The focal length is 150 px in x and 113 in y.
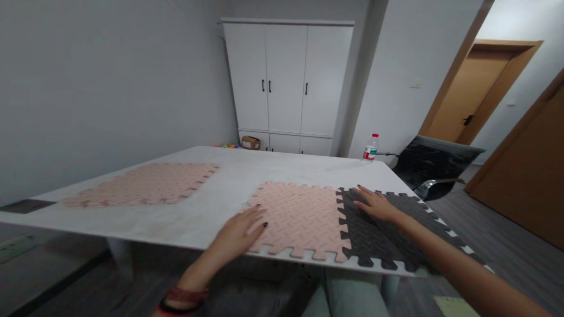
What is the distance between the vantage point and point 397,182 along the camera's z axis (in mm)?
582

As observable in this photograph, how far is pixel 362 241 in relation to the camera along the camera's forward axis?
337 millimetres

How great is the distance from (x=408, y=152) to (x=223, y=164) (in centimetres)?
146.3

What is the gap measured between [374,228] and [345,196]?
0.505 feet

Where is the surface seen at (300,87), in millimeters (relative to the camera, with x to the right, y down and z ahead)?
(181, -915, 1384)

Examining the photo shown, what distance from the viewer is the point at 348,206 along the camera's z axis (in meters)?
0.454

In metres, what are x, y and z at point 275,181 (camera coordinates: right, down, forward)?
(-0.022, 0.122, 0.639)

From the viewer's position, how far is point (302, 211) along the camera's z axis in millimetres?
450

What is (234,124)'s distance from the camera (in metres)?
1.916

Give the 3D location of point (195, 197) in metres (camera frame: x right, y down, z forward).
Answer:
(-0.271, 0.165, 0.552)

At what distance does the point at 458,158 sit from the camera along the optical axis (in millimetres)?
809

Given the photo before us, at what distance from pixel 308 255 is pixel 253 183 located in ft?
1.208

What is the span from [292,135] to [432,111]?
143.2 centimetres

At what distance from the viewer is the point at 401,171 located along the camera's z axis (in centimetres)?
121.0

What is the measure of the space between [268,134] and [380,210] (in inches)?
62.51

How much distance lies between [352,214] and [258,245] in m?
0.269

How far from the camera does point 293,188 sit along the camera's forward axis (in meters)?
0.575

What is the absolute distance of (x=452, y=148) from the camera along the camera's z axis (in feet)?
2.776
